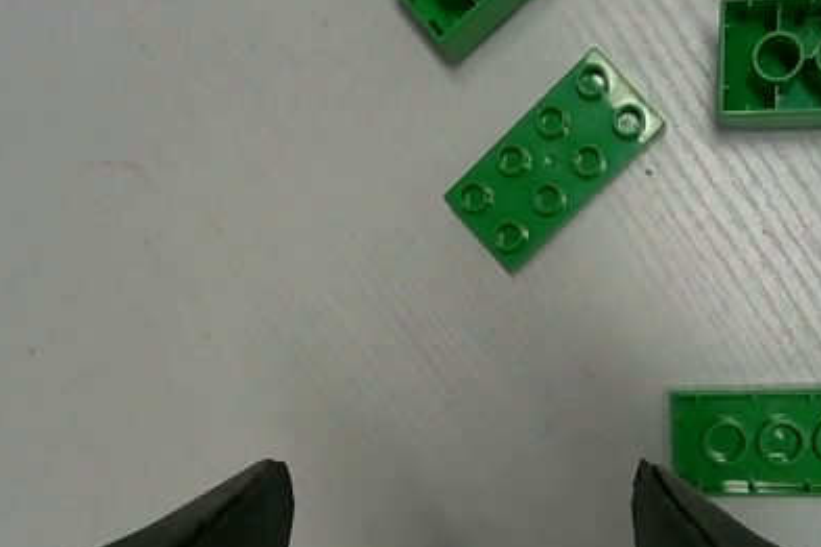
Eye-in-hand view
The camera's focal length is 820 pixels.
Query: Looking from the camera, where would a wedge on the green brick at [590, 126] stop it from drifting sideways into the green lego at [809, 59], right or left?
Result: Right
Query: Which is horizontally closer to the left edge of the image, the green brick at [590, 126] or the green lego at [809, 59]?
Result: The green brick
